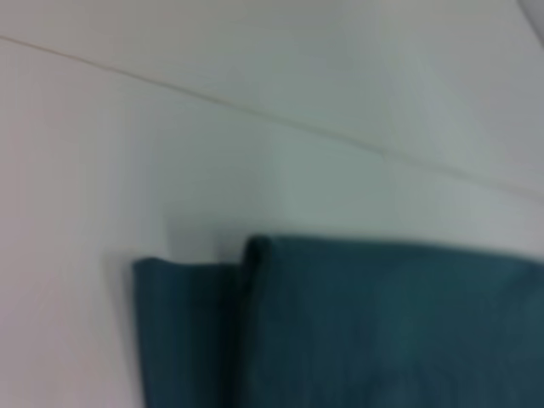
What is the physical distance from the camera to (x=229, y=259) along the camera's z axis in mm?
295

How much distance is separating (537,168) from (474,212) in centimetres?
19.3

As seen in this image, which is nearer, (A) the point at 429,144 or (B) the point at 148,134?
(B) the point at 148,134

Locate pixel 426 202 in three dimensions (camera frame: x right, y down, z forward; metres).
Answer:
(0.137, -0.004, 0.445)

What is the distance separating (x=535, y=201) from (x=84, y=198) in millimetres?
492

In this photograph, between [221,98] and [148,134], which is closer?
[148,134]

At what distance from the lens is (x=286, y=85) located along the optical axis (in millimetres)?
412

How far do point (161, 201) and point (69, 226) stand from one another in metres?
0.05

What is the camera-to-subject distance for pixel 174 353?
24.7 cm

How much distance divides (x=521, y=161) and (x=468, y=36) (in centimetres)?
20.7

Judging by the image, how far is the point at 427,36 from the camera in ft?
2.04

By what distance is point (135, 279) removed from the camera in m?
0.26

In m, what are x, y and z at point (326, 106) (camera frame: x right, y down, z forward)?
(0.050, -0.084, 0.430)

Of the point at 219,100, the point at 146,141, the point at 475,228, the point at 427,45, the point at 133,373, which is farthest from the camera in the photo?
the point at 427,45

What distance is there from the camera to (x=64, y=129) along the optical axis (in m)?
0.28

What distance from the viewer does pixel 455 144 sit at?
0.53m

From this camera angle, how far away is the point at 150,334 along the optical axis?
0.25 m

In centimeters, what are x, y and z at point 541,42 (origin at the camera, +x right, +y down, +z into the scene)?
(47.2, -28.4, 89.9)

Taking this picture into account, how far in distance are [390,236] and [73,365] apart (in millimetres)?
248

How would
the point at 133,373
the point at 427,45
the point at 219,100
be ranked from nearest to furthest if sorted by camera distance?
the point at 133,373 < the point at 219,100 < the point at 427,45

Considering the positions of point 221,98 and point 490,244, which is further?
point 490,244

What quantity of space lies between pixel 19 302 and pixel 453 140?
44.1 cm

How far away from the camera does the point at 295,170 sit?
36.7cm
